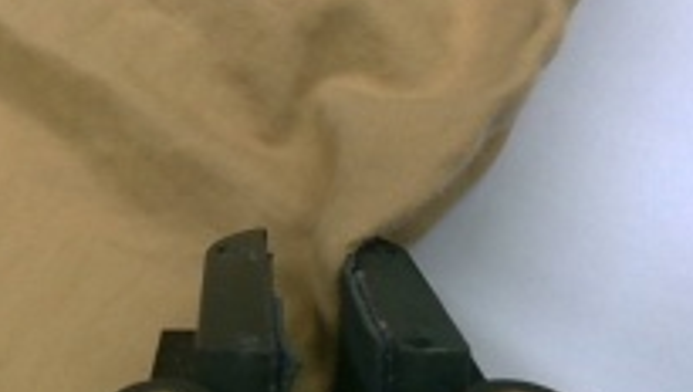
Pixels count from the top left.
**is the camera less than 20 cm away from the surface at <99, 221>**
Yes

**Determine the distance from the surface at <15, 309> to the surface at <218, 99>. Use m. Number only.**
0.045

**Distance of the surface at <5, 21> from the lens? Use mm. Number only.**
123

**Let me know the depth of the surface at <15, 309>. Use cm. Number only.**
9.9

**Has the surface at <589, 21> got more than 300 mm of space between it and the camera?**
No

